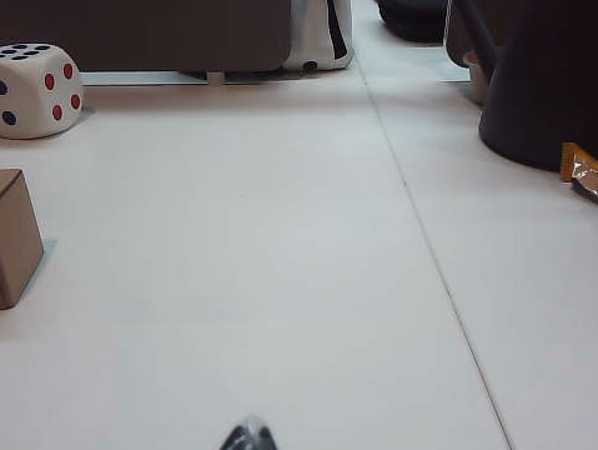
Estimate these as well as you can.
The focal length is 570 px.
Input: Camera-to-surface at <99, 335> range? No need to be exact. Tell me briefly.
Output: 0.34m or so.
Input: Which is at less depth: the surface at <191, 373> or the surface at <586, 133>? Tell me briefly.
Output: The surface at <191, 373> is in front.
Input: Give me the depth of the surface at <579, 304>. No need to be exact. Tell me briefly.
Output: It's roughly 0.36m from the lens.
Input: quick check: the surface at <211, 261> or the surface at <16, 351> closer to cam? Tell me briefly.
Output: The surface at <16, 351> is closer to the camera.
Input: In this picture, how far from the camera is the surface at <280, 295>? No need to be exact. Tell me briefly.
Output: About 0.37m.
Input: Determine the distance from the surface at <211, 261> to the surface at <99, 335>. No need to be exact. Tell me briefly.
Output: It's about 0.09m.
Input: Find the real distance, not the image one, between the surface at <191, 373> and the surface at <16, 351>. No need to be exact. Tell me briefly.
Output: Somewhere around 0.10m.
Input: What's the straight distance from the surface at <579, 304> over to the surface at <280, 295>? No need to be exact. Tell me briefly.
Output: It's about 0.19m.
